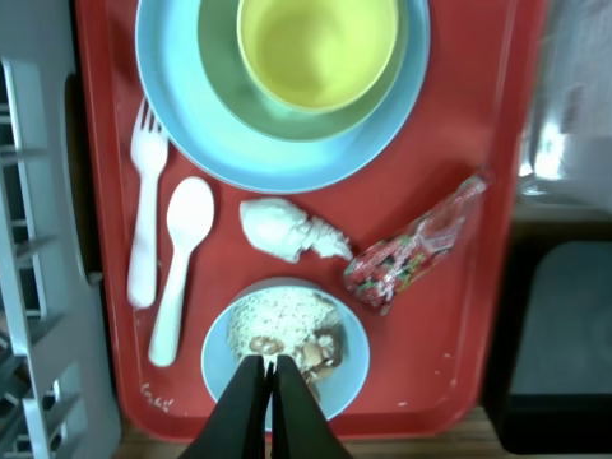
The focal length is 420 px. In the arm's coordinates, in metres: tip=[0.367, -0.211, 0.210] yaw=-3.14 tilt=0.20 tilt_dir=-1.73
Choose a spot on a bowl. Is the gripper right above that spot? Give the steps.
Bowl: at (341, 386)
Where the gripper would land: (260, 207)
Gap right in the image ≈ 0.062 m
Gap up in the image ≈ -0.139 m
Image right, in the arm's axes = (cos(yaw), sin(yaw)) = (cos(-3.14), sin(-3.14)) = (-1.000, -0.002)
Image up, in the arm's axes = (-sin(yaw), cos(yaw)) = (0.002, -1.000)
Move = gap right · image right + gap up · image up = 0.062 · (-1.000, -0.002) + (-0.139) · (0.002, -1.000) = (-0.062, 0.139) m
Target = tip + move = (0.367, -0.211) + (-0.062, 0.139) = (0.305, -0.072) m
Length of the move = √((-0.062)² + 0.139²) = 0.152 m
Lined up (within 0.02 m)? 0.152 ≥ 0.02, so no
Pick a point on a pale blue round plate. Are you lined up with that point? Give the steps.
Pale blue round plate: at (267, 165)
Where the gripper would land: (260, 207)
Gap right in the image ≈ 0.004 m
Gap up in the image ≈ 0.027 m
Image right, in the arm's axes = (cos(yaw), sin(yaw)) = (cos(-3.14), sin(-3.14)) = (-1.000, -0.002)
Image up, in the arm's axes = (-sin(yaw), cos(yaw)) = (0.002, -1.000)
Move = gap right · image right + gap up · image up = 0.004 · (-1.000, -0.002) + 0.027 · (0.002, -1.000) = (-0.004, -0.027) m
Target = tip + move = (0.367, -0.211) + (-0.004, -0.027) = (0.363, -0.238) m
Length of the move = √((-0.004)² + (-0.027)²) = 0.027 m
Lined up (within 0.02 m)? 0.027 ≥ 0.02, so no
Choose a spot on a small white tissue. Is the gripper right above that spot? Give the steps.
Small white tissue: at (281, 231)
Where the gripper would land: (260, 207)
Gap right in the image ≈ 0.014 m
Gap up in the image ≈ -0.017 m
Image right, in the arm's axes = (cos(yaw), sin(yaw)) = (cos(-3.14), sin(-3.14)) = (-1.000, -0.002)
Image up, in the arm's axes = (-sin(yaw), cos(yaw)) = (0.002, -1.000)
Move = gap right · image right + gap up · image up = 0.014 · (-1.000, -0.002) + (-0.017) · (0.002, -1.000) = (-0.014, 0.017) m
Target = tip + move = (0.367, -0.211) + (-0.014, 0.017) = (0.353, -0.194) m
Length of the move = √((-0.014)² + 0.017²) = 0.022 m
Lined up (within 0.02 m)? 0.022 ≥ 0.02, so no
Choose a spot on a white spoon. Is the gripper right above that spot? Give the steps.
White spoon: at (190, 212)
Where the gripper would land: (260, 207)
Gap right in the image ≈ -0.051 m
Gap up in the image ≈ -0.008 m
Image right, in the arm's axes = (cos(yaw), sin(yaw)) = (cos(-3.14), sin(-3.14)) = (-1.000, -0.002)
Image up, in the arm's axes = (-sin(yaw), cos(yaw)) = (0.002, -1.000)
Move = gap right · image right + gap up · image up = -0.051 · (-1.000, -0.002) + (-0.008) · (0.002, -1.000) = (0.051, 0.008) m
Target = tip + move = (0.367, -0.211) + (0.051, 0.008) = (0.418, -0.203) m
Length of the move = √(0.051² + 0.008²) = 0.052 m
Lined up (within 0.02 m)? 0.052 ≥ 0.02, so no
